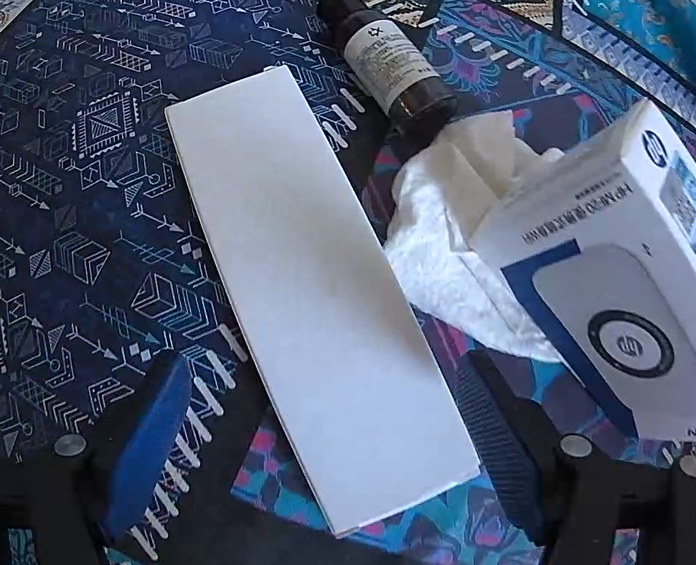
- How far back from the surface at (20,361) is the surface at (644,16) along the optical axis?
(A) 0.372 meters (B) 0.769 meters (C) 0.087 meters (D) 0.180 meters
- C
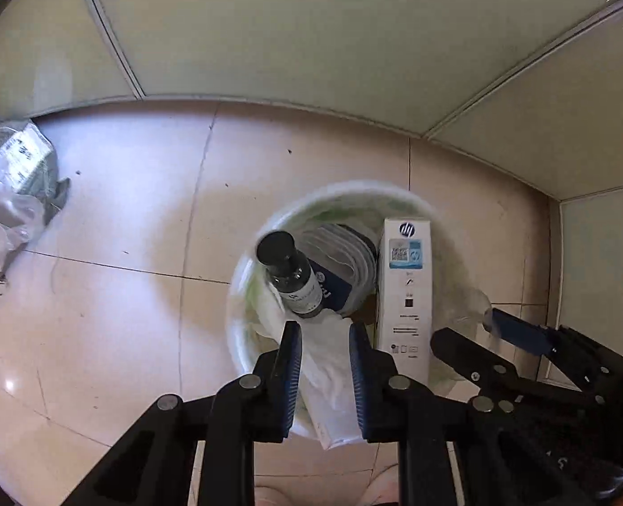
- How far back from the surface at (414,83) is the surface at (206,138) along the optical axis?
(A) 0.172 meters (B) 0.113 meters (C) 0.074 meters
- C
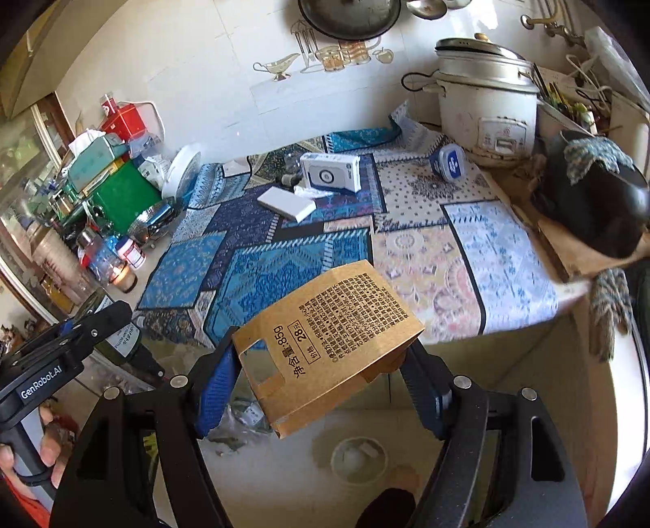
- How far back from the surface at (172,323) is the surface at (400,457) along the optical axis?
(A) 0.140 meters (B) 0.297 meters (C) 0.632 meters
- B
